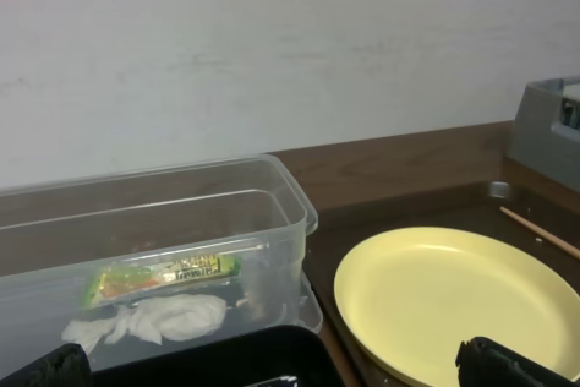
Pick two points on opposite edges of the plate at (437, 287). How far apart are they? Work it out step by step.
Real span ≈ 17.6 cm
Edges: (350, 330), (571, 288)
Span in pixels = sqrt((571 - 350)^2 + (330 - 288)^2) = 225 px
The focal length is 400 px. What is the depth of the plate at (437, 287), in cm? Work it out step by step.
Distance = focal length * real span / span in pixels = 400 * 17.6 / 225 = 31.3 cm
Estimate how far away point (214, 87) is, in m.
0.56
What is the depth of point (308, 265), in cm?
37.6
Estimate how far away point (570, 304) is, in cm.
29.8
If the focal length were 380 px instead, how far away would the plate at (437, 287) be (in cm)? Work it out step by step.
Distance = focal length * real span / span in pixels = 380 * 17.6 / 225 = 29.7 cm
